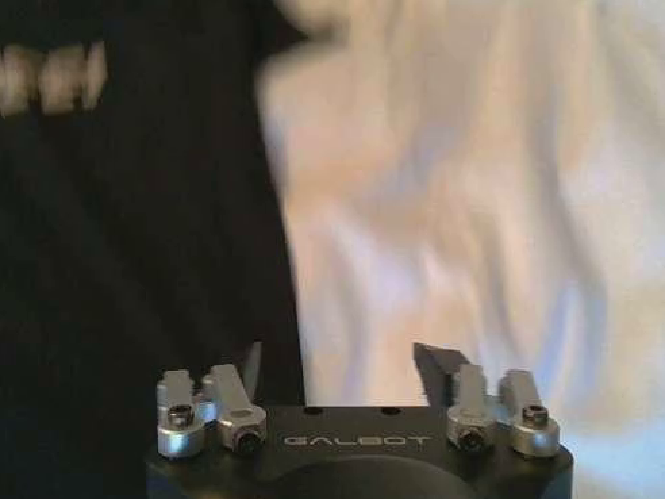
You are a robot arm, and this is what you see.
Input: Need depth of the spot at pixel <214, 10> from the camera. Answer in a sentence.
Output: The depth of the spot at pixel <214, 10> is 48.8 cm.
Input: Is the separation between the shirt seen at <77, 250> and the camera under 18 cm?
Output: No
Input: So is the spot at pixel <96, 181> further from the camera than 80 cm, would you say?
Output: No
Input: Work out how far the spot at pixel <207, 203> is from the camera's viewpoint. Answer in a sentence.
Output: From the viewpoint of this photo, the spot at pixel <207, 203> is 36.9 cm away.
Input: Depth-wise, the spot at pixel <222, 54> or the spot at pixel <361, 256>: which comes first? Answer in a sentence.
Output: Of the spot at pixel <222, 54> and the spot at pixel <361, 256>, the shallower in depth is the spot at pixel <361, 256>.
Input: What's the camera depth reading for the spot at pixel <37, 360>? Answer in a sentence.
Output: The scene depth at the spot at pixel <37, 360> is 31.2 cm.
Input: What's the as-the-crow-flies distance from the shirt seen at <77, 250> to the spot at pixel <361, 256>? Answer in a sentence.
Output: Measured in 3D, the distance from the shirt seen at <77, 250> to the spot at pixel <361, 256> is 19.3 cm.
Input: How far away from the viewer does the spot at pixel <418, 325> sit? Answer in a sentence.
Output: Looking through the camera, the spot at pixel <418, 325> is about 32.1 cm away.
